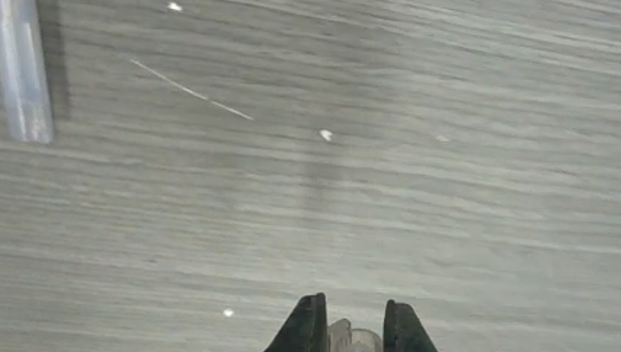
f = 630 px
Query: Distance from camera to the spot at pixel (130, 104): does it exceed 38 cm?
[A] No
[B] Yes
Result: A
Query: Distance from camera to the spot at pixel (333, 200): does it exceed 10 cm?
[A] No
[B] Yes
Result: B
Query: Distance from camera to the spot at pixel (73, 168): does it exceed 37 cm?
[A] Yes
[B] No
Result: B
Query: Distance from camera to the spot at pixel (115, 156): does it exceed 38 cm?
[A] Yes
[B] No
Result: B
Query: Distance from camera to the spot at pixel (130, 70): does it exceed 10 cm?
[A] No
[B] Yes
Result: B
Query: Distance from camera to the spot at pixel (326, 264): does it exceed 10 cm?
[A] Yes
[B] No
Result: A
